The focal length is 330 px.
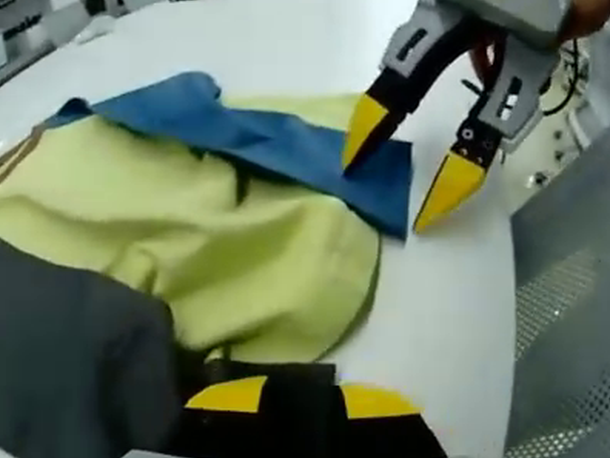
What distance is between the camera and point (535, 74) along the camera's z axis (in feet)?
0.418

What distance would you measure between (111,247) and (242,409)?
131 millimetres

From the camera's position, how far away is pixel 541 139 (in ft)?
5.676

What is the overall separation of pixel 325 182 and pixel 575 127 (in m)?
1.366

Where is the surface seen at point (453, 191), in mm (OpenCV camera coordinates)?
(77, -20, 158)

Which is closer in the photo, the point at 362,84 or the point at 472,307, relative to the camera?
the point at 472,307

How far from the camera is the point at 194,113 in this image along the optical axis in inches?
9.22

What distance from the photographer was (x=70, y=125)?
0.276 metres

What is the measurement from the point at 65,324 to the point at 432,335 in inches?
6.85

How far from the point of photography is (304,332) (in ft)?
0.438

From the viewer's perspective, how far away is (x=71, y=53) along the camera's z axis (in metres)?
0.606

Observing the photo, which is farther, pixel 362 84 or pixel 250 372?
pixel 362 84

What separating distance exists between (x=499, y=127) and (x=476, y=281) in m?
0.081

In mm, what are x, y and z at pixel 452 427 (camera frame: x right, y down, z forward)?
(59, 80, 104)

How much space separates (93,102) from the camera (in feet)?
1.059

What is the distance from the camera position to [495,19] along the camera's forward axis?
0.414 ft

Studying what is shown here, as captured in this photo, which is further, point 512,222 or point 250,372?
point 512,222
